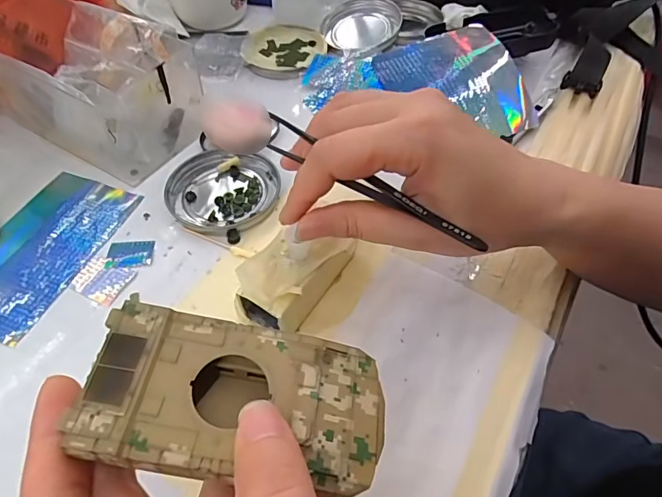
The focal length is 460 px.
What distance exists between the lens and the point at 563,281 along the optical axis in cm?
28.4

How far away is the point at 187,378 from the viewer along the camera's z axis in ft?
0.496

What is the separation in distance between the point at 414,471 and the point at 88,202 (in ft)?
0.908

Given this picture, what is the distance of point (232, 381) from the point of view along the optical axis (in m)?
0.171

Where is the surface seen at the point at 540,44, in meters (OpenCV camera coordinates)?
(0.179, -0.174, 0.393)

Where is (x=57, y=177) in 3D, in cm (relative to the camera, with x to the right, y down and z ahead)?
(-20.7, -5.4, 34.5)

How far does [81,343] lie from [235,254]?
100mm

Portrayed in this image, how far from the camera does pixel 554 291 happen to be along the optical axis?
28.2 centimetres

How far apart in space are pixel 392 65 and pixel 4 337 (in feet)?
1.134

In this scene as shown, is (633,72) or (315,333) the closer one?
(315,333)

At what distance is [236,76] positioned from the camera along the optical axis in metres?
0.405

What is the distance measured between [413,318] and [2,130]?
1.190 feet

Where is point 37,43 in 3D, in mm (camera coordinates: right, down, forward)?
(-256, -179, 397)

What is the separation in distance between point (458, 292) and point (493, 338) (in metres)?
0.033

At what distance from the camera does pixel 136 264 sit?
0.962 feet

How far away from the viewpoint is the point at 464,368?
24.9 cm

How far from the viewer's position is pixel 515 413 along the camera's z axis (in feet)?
0.773

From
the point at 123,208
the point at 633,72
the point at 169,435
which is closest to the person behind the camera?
the point at 169,435

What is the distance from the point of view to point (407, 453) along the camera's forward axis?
225mm

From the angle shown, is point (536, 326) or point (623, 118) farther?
point (623, 118)

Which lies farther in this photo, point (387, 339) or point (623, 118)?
point (623, 118)

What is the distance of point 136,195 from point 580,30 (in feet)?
1.336

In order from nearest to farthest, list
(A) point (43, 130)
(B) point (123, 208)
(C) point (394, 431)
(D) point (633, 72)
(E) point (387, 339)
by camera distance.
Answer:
(C) point (394, 431) < (E) point (387, 339) < (B) point (123, 208) < (A) point (43, 130) < (D) point (633, 72)
